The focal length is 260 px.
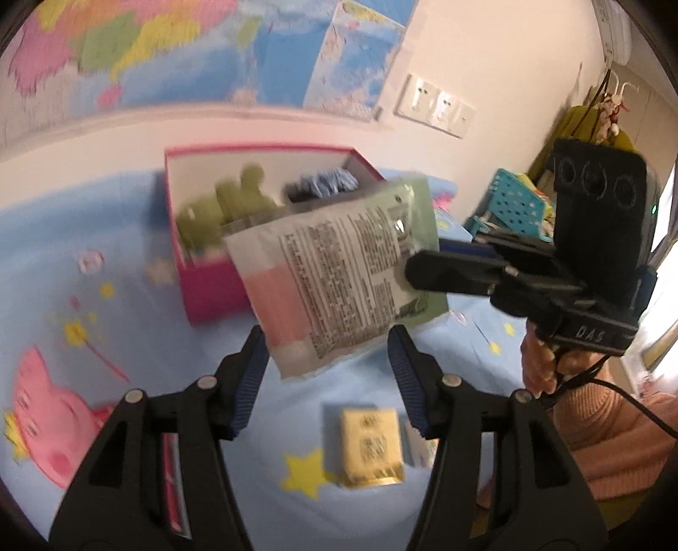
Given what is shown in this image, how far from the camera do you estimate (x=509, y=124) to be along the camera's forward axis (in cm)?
57.1

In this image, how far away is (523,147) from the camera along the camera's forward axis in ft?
2.33

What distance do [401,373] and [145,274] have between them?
0.28m

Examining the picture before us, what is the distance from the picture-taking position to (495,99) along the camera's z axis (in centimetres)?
46.8

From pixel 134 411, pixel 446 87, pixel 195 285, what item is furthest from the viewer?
pixel 446 87

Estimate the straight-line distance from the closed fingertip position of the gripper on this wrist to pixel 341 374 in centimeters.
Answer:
13.8

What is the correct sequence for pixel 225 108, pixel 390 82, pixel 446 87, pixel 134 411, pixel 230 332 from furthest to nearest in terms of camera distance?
pixel 446 87 > pixel 390 82 > pixel 225 108 > pixel 230 332 > pixel 134 411

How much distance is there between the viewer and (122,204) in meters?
0.26

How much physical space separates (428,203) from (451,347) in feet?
0.88

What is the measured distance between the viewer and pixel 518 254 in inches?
5.23

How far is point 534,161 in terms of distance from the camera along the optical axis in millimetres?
849

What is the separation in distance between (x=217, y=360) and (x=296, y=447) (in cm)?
10.6

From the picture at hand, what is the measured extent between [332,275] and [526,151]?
1.12 metres

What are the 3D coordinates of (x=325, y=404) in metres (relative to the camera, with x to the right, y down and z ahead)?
(-0.003, 0.128, 0.220)

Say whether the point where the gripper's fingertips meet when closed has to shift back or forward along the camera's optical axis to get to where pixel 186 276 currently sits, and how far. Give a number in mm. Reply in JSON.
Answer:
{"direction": "forward", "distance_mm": 42}

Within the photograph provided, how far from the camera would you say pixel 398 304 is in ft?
0.39

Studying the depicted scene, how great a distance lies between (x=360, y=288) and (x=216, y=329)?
187 millimetres

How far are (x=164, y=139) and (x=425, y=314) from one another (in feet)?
1.17

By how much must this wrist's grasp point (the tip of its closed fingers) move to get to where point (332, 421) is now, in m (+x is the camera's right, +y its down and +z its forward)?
(0.004, 0.108, 0.079)

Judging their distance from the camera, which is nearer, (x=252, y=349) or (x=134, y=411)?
(x=134, y=411)

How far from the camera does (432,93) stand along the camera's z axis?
0.39m

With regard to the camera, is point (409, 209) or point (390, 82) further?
point (390, 82)

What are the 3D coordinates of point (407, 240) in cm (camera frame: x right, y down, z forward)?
(3.5, -1.2, 11.3)

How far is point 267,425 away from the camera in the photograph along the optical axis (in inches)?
7.51

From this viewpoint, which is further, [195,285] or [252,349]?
[195,285]

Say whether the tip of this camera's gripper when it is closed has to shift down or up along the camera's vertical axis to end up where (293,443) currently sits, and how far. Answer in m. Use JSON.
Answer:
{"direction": "down", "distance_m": 0.117}

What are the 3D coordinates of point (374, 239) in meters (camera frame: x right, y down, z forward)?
(0.019, -0.012, 0.109)
